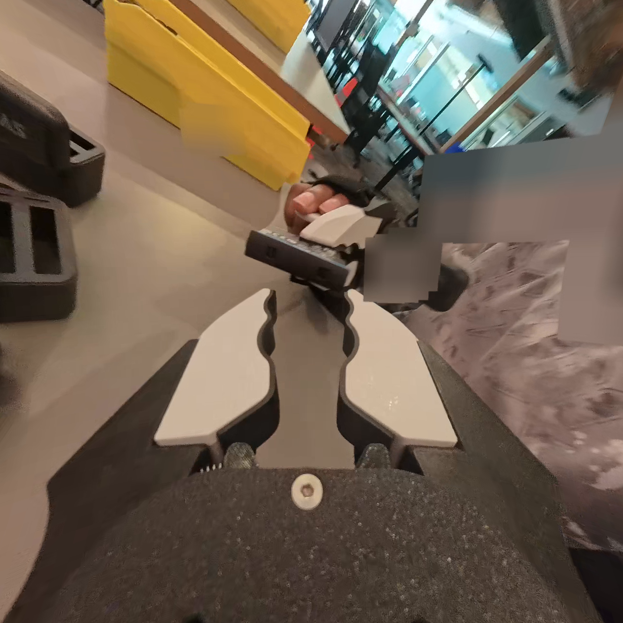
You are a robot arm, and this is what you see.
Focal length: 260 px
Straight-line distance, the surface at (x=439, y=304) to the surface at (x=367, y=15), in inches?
228.1

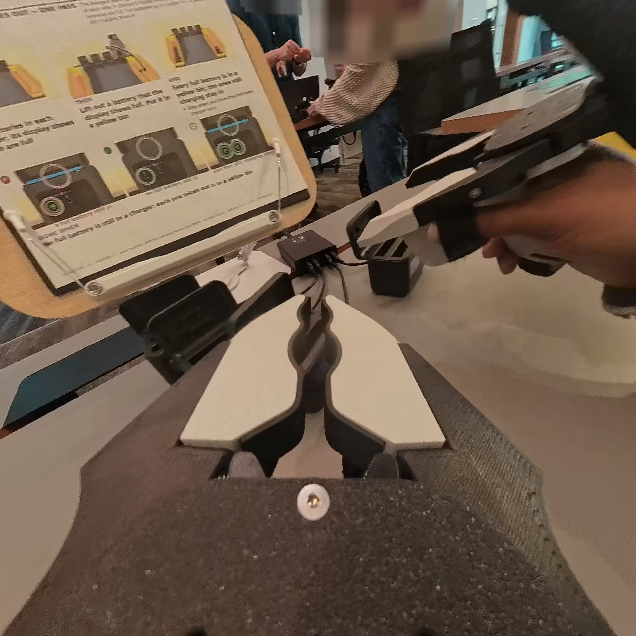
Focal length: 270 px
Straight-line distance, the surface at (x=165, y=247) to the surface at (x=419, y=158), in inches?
48.6

